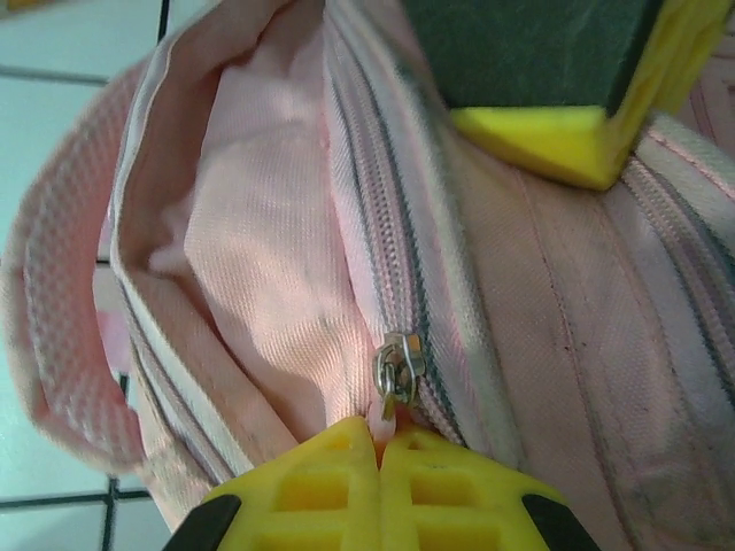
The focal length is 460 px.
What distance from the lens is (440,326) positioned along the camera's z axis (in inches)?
3.27

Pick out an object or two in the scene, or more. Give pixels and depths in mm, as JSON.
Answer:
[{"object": "zipper track", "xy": [379, 206], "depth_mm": 90}, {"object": "metal zipper slider", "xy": [399, 365], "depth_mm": 83}]

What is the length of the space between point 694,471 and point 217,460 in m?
0.101

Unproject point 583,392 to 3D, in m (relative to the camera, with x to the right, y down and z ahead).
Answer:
(0.043, 0.022, 0.090)

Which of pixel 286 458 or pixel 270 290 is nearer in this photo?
pixel 286 458

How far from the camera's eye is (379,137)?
3.71 inches

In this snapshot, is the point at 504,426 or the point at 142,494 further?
the point at 142,494

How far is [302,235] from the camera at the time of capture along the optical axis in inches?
3.97

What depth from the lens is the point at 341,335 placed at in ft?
0.307

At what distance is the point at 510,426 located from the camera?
81 millimetres

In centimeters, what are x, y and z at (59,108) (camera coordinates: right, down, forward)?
(-15.4, -8.6, 22.5)

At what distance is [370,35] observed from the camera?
0.100 m

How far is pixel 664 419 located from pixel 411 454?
0.175 ft

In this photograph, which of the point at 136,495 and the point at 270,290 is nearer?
the point at 270,290

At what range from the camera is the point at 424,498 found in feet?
0.233

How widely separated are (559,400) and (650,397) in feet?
0.064

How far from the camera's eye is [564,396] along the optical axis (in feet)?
0.290
